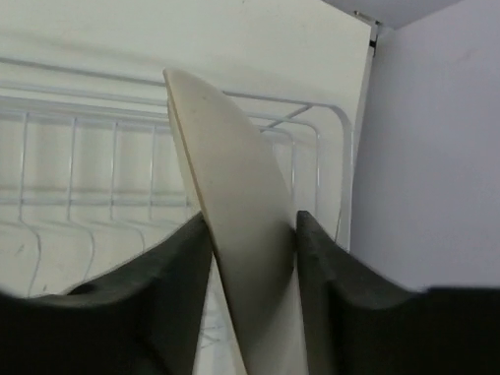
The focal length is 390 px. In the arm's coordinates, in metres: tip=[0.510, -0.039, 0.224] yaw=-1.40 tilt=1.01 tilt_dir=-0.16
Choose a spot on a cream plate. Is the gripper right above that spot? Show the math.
Cream plate: at (239, 221)
Where the gripper would land: (253, 218)
Offset right in the picture ~ -0.012 m
Offset up in the picture ~ 0.000 m
Picture right, in the arm's axes = (cos(yaw), sin(yaw)) = (cos(-1.40), sin(-1.40)) = (0.170, -0.985)
Picture up, in the arm's axes = (-sin(yaw), cos(yaw)) = (0.985, 0.170)
Move = offset right * picture right + offset up * picture up = -0.012 * (0.170, -0.985) + 0.000 * (0.985, 0.170) = (-0.002, 0.012) m
Target = tip + move = (0.510, -0.039) + (-0.002, 0.012) = (0.508, -0.027) m
Length of the move = sqrt((-0.002)**2 + 0.012**2) = 0.012 m
Lined up (within 0.02 m)? 0.012 < 0.02, so yes
